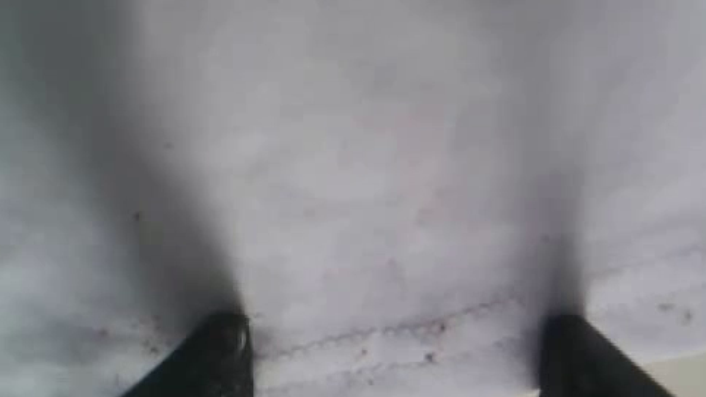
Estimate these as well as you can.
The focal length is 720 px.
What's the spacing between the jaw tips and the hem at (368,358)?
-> 0.4 cm
